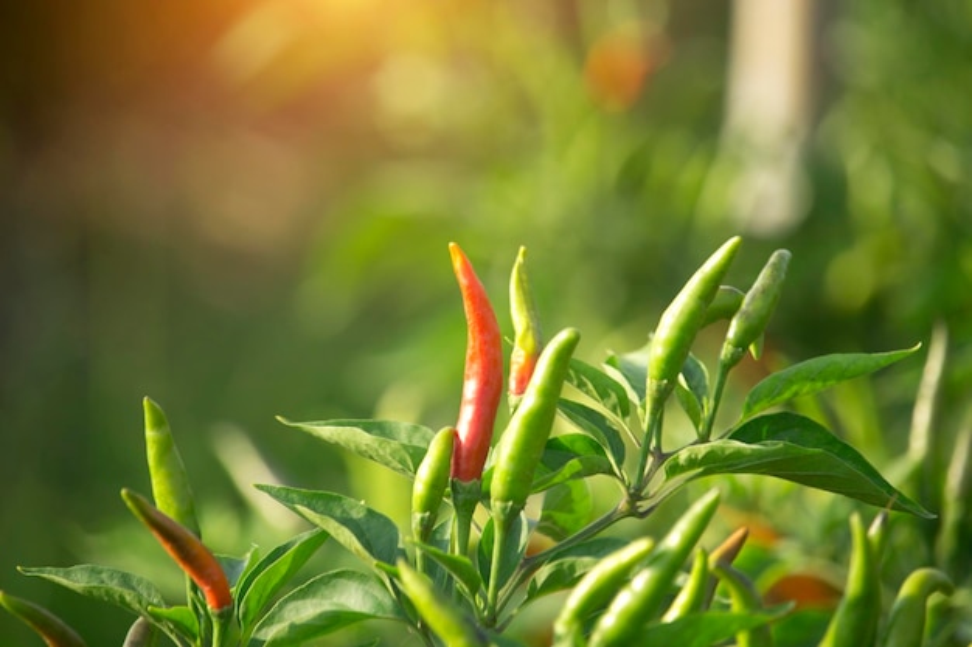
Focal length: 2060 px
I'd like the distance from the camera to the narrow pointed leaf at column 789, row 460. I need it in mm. Estimated at 423 millimeters.
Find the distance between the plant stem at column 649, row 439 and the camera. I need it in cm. Roughly 43.5 centimeters from the viewpoint.
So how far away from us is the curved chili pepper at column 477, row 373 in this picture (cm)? Looks like 44.9 centimeters.
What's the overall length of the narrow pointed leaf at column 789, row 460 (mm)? It's about 56 millimeters long.
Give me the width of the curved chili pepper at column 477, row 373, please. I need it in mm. About 8 millimeters across.
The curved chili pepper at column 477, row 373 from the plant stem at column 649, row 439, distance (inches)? Approximately 1.6 inches.
